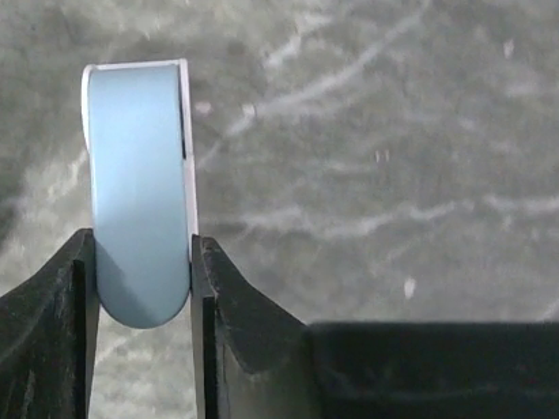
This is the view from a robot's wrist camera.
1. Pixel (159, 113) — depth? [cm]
I'd estimate 13.5 cm.
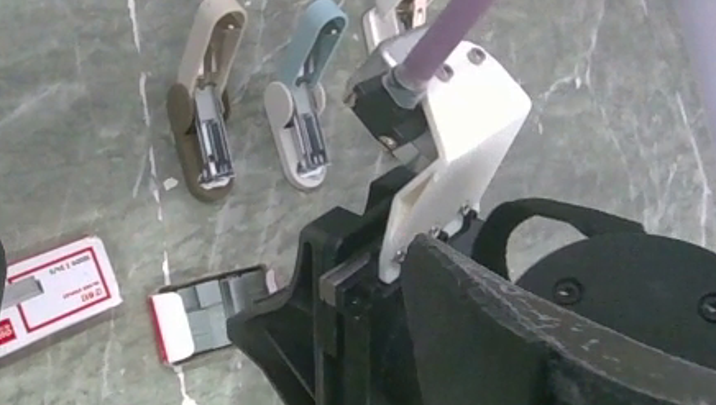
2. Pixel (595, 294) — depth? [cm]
I'd estimate 15.6 cm.
